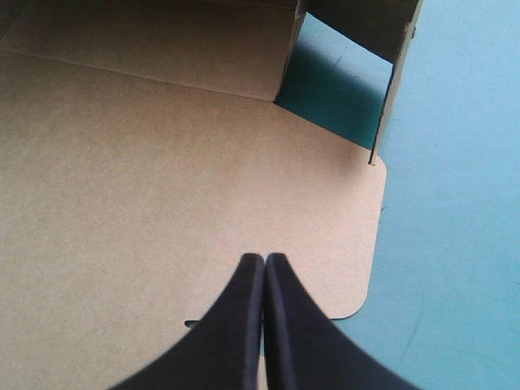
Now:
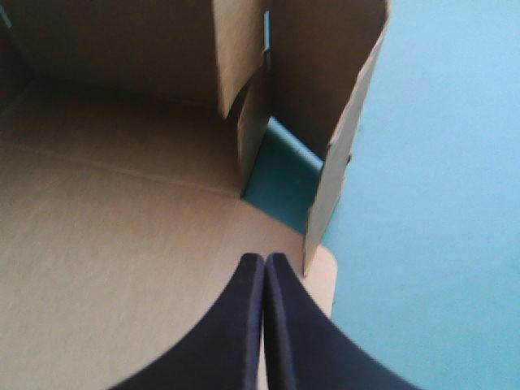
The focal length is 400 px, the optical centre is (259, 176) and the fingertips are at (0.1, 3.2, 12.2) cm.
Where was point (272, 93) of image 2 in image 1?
out of view
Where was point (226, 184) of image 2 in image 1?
[259, 88]
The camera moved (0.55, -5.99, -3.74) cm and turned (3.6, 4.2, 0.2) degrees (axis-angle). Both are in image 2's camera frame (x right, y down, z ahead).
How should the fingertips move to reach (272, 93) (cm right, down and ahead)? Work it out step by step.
In image 1: out of view, so can't triangulate
Estimated depth ≈ 36.9 cm
Right of the camera = (x - centre x) * depth / focal length = (272 - 259) * 36.9 / 400 = 1.2 cm
Down from the camera = (y - centre y) * depth / focal length = (93 - 176) * 36.9 / 400 = -7.7 cm
From the fingertips = (right, down, depth) - fingertips = (1.2, -7.7, 36.9) - (0.1, 3.2, 12.2) = (1.1, -10.9, 24.7) cm
Between the fingers? no
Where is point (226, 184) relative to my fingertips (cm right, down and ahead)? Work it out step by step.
In image 1: (259, 88)
Lens distortion: small
Corrected for the turn = (259, 88) rotated by (-3.6, -4.2, -0.2) degrees = (230, 114)
Shift in y = 114 - 184 = -70 px
Pixels from centre = 114 - 176 = -62 px
Depth = (focal length * move down - pixels from centre * move ahead) / shift = (400 * (-5.99) - (-62) * (-3.74)) / (-70) = (-2396 - 231.88) / (-70) = -2627.88 / (-70) = 37.5 cm
Right of the camera = (x - centre x) * depth / focal length = (226 - 259) * 37.5 / 400 = -3.1 cm
Down from the camera = (y - centre y) * depth / focal length = (184 - 176) * 37.5 / 400 = 0.8 cm
From the fingertips = (right, down, depth) - fingertips = (-3.1, 0.8, 37.5) - (0.1, 3.2, 12.2) = (-3.2, -2.4, 25.3) cm
Between the fingers? no
